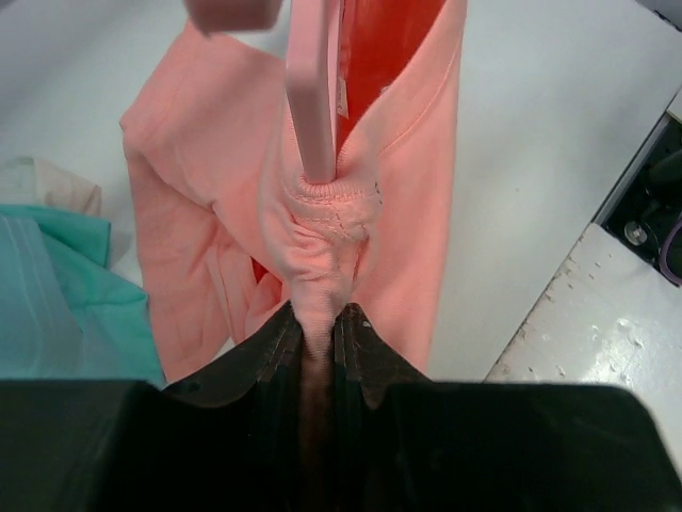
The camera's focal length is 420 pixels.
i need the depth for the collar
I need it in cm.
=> around 11.7 centimetres
